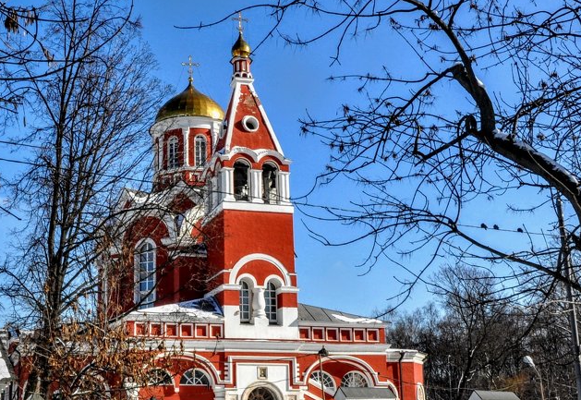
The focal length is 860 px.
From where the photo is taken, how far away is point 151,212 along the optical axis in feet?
60.3

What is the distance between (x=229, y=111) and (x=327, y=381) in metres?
11.0

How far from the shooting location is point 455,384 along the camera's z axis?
5615cm

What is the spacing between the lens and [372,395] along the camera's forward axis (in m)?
22.0

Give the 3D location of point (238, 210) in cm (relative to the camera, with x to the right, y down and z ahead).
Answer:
(-200, 39, 3285)

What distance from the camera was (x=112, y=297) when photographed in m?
18.9

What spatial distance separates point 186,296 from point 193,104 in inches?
339

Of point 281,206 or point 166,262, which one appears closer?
point 166,262

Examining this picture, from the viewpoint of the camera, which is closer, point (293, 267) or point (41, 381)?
point (41, 381)

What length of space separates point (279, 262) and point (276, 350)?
3429 millimetres

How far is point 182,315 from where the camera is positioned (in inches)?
1177

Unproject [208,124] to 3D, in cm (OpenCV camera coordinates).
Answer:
(-363, -333, 3759)

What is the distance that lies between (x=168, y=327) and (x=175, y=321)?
0.39m

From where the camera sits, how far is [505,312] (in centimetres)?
813

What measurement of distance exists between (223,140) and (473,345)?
22060mm

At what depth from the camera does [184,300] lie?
34585mm

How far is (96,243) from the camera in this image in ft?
52.9

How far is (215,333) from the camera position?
30852mm

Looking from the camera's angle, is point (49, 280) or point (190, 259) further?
point (190, 259)

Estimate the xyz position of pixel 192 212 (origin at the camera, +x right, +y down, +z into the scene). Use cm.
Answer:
(-367, 48, 3194)

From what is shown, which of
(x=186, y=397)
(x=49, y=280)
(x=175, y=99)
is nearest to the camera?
(x=49, y=280)

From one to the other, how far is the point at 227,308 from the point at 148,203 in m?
15.4

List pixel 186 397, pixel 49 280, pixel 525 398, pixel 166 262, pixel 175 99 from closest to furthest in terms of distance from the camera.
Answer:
pixel 49 280 < pixel 166 262 < pixel 186 397 < pixel 175 99 < pixel 525 398
